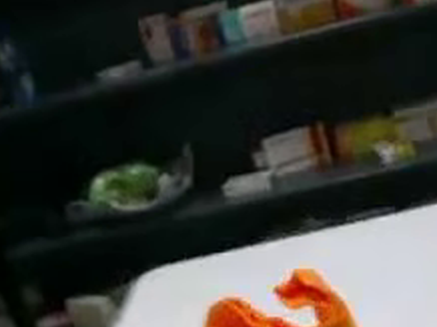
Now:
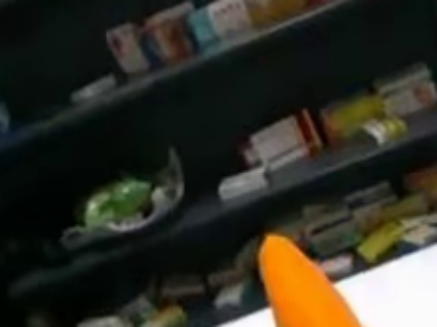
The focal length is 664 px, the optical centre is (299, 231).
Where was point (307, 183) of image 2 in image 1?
[312, 190]
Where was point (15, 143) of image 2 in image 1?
[35, 110]
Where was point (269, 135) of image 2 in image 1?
[281, 141]
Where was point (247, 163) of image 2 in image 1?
[255, 165]
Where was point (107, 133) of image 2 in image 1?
[126, 116]
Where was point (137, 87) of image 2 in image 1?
[160, 73]
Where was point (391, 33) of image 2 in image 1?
[414, 60]
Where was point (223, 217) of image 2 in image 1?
[225, 212]
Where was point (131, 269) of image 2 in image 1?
[128, 253]
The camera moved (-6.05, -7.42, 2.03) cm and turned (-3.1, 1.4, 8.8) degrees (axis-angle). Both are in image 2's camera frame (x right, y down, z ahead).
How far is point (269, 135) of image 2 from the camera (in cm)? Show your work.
In image 1: (281, 141)
Lens distortion: small
With the camera's turn undone = (281, 141) rotated by (3.1, -1.4, -8.8) degrees = (248, 109)
Parallax in y = 109 − 135 = -26 px
Pixels from centre = 109 − 231 = -122 px
Depth = (focal length × move down − pixels from centre × move ahead) ÷ parallax = (664 × (-7.42) − (-122) × 2.03) ÷ (-26) = (-4926.88 − (-247.66)) ÷ (-26) = -4679.22 ÷ (-26) = 180.0 cm
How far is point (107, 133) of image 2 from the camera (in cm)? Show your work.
In image 1: (126, 116)
Lens distortion: small
With the camera's turn undone = (126, 116) rotated by (3.1, -1.4, -8.8) degrees = (88, 108)
Parallax in y = 108 − 133 = -25 px
Pixels from centre = 108 − 231 = -123 px
Depth = (focal length × move down − pixels from centre × move ahead) ÷ parallax = (664 × (-7.42) − (-123) × 2.03) ÷ (-25) = (-4926.88 − (-249.69)) ÷ (-25) = -4677.19 ÷ (-25) = 187.1 cm
